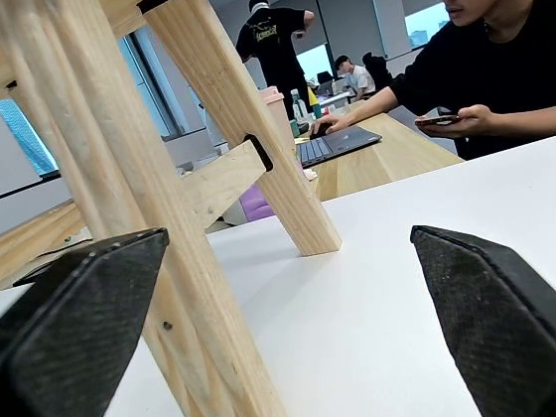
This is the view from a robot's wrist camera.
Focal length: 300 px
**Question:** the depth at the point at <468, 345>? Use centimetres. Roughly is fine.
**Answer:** 7 centimetres

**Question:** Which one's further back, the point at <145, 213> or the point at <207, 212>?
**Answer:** the point at <207, 212>

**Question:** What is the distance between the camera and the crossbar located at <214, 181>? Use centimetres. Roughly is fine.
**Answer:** 18 centimetres

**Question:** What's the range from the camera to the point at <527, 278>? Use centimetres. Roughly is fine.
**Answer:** 6 centimetres

